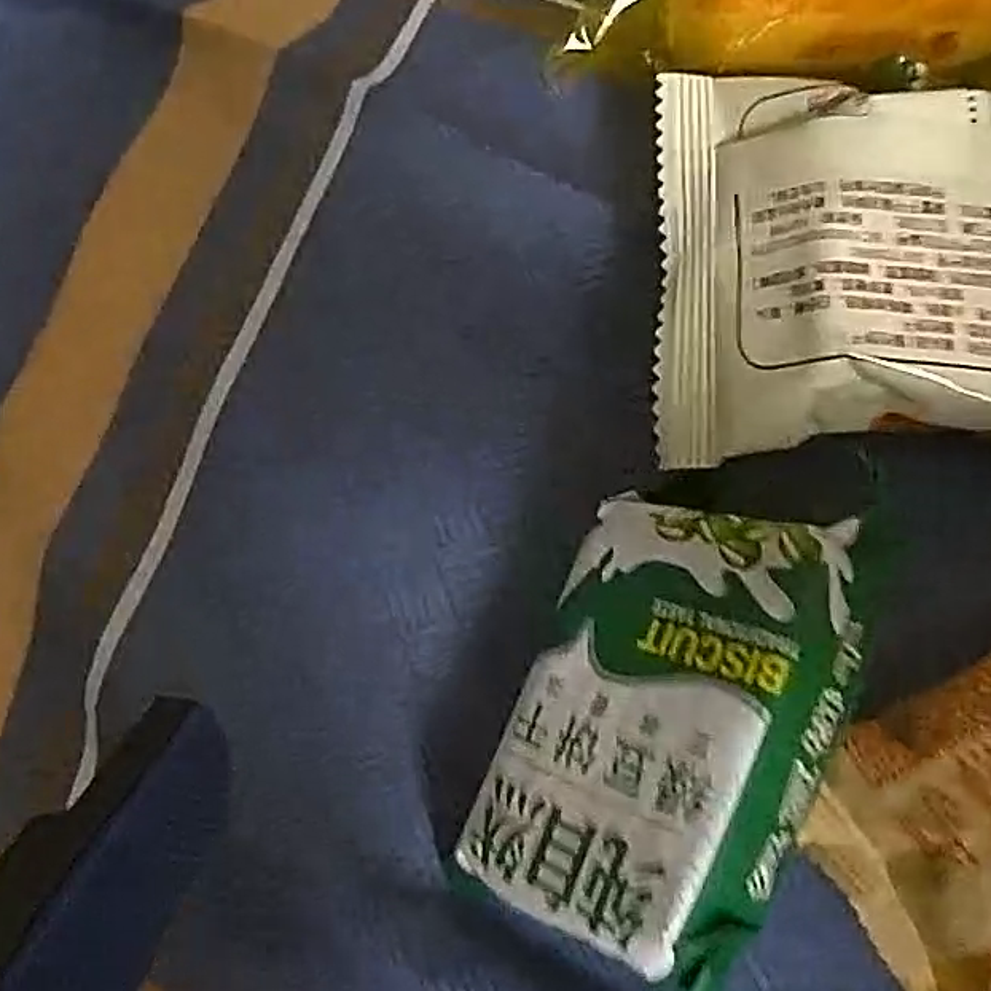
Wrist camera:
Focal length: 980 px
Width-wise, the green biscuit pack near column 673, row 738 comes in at 4.2 centimeters.
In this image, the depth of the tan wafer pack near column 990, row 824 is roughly 11.5 centimeters.
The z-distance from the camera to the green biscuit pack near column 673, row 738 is 11.7 centimeters.
